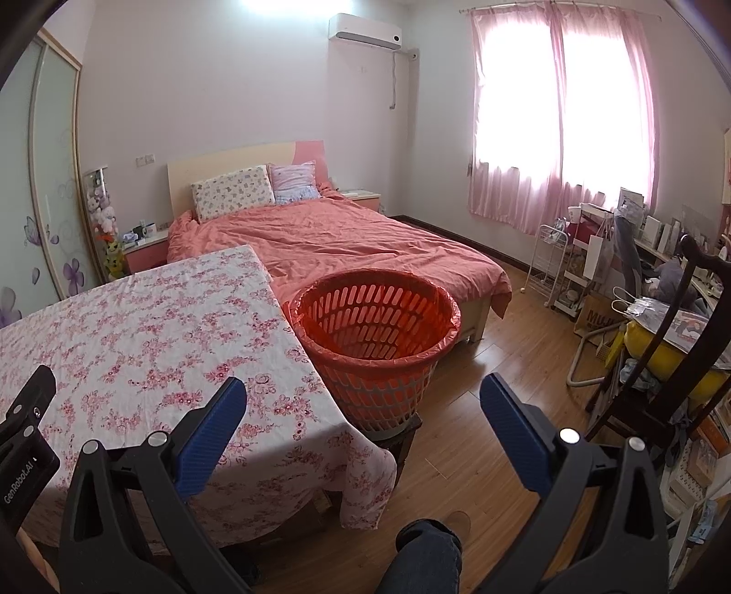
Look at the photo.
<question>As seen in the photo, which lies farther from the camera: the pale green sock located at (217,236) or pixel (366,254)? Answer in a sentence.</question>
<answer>There isn't a pale green sock in this view.</answer>
<question>Report the point-to-point distance between the coral cover located at (347,242) and pixel (250,176). Round it. Answer in a sentence.</question>
<answer>A string stretched from the coral cover located at (347,242) to pixel (250,176) would measure 1.3 m.</answer>
<question>Can you see a white cart? Yes or no?</question>
<answer>yes</answer>
